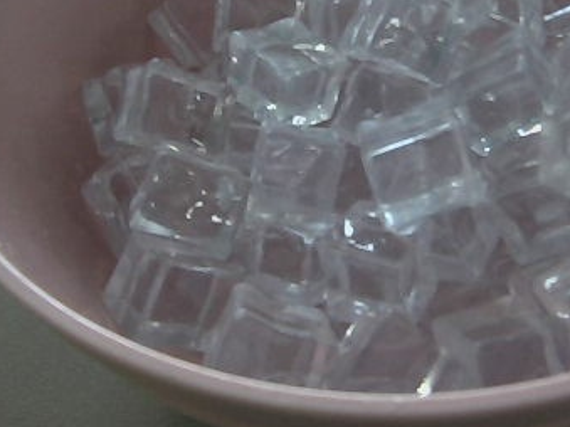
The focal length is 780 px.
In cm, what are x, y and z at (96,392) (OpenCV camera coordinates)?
(-5.2, 5.0, 22.6)

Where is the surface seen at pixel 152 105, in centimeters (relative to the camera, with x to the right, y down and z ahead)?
(-3.4, -2.8, 20.0)

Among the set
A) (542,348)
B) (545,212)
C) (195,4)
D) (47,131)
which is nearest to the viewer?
(542,348)

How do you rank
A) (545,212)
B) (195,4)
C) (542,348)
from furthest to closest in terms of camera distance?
(195,4) > (545,212) > (542,348)

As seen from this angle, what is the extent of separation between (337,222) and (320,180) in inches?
0.43

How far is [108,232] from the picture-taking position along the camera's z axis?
21.2cm

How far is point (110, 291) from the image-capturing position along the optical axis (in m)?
0.19

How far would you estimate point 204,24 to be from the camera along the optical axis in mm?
232

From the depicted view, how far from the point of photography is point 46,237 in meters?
0.19

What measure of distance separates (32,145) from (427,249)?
0.329ft

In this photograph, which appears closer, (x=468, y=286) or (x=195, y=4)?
(x=468, y=286)

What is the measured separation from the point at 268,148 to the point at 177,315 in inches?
1.75

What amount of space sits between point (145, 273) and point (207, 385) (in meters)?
0.07

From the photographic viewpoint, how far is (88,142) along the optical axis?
220 millimetres

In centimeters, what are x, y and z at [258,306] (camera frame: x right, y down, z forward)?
(-0.6, 2.0, 17.5)

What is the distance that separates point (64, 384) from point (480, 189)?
0.423 ft

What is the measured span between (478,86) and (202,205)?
0.07 meters

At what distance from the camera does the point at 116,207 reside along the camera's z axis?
206 mm

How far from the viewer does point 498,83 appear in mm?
190

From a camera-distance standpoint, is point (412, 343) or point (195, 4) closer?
point (412, 343)

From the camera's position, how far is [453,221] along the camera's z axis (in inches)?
7.19

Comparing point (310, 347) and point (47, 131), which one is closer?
point (310, 347)

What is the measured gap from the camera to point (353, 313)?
17.9 cm
